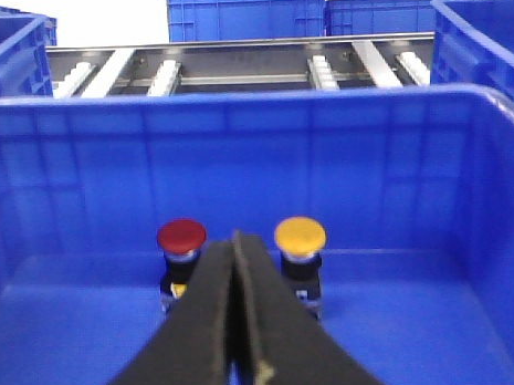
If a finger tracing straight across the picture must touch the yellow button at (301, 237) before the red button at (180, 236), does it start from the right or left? right
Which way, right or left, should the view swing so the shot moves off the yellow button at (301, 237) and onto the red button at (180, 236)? left
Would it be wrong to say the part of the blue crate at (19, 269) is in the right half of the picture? yes
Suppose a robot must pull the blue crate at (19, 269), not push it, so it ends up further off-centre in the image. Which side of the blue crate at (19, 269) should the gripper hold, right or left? left
